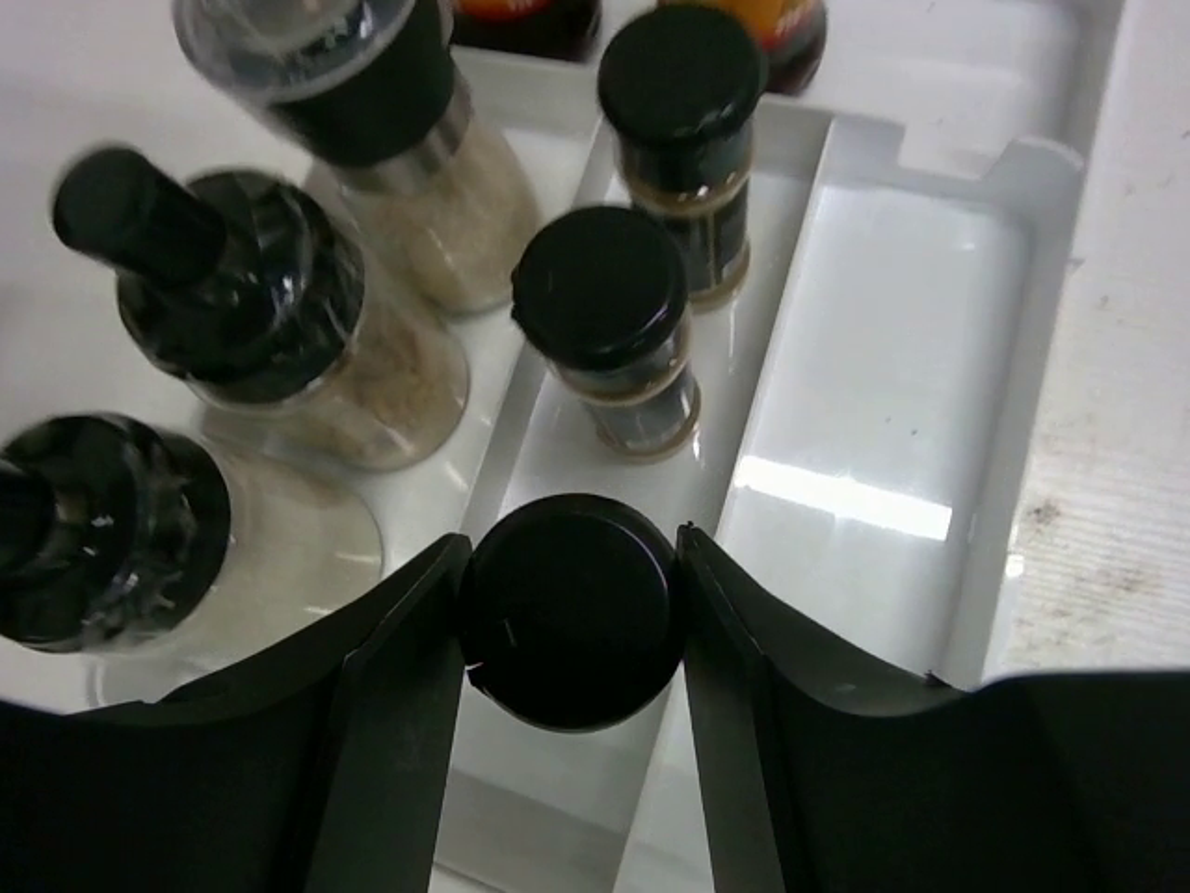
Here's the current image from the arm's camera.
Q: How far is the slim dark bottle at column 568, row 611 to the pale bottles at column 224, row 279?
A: roughly 11.9 centimetres
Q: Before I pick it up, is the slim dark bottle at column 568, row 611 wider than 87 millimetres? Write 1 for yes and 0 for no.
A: 0
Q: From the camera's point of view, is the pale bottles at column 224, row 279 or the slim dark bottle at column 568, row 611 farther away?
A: the pale bottles
